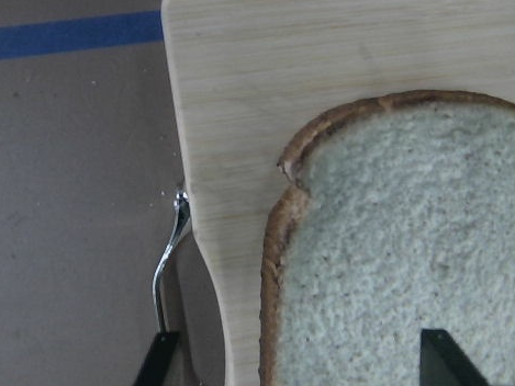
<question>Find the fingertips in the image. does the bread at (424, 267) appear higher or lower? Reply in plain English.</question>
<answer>The bread at (424, 267) is higher in the image.</answer>
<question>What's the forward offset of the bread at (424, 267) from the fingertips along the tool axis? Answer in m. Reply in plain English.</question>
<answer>Only counting the approach direction, the bread at (424, 267) is forward of the fingertip plane by 0.017 m.</answer>
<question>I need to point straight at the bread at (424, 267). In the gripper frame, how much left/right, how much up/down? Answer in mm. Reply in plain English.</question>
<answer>In gripper coordinates, pointing the fingers straight at the bread at (424, 267) calls for a shift of 44 mm right and 22 mm up.</answer>
